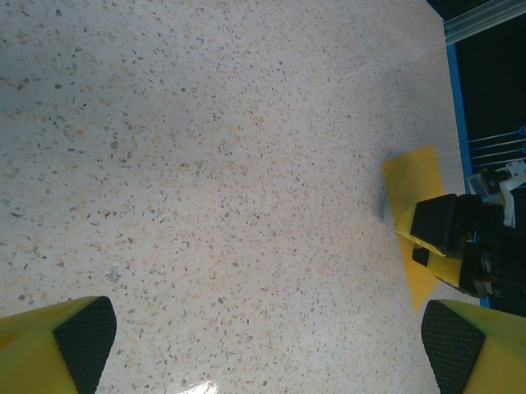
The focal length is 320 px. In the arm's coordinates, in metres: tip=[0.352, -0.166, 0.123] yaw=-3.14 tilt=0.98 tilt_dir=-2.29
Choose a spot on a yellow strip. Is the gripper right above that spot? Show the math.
Yellow strip: pixel (412, 176)
Spot straight below the gripper: (124, 288)
Offset right in the picture ≈ 0.385 m
Offset up in the picture ≈ 0.134 m
Picture right, in the arm's axes = (cos(yaw), sin(yaw)) = (cos(-3.14), sin(-3.14)) = (-1.000, -0.002)
Picture up, in the arm's axes = (-sin(yaw), cos(yaw)) = (0.002, -1.000)
Move = offset right × picture right + offset up × picture up = 0.385 × (-1.000, -0.002) + 0.134 × (0.002, -1.000) = (-0.385, -0.135) m
New position = tip + move = (0.352, -0.166) + (-0.385, -0.135) = (-0.033, -0.301) m
Distance to move = √((-0.385)² + (-0.135)²) = 0.408 m
Lined up (within 0.02 m)? 0.408 ≥ 0.02, so no
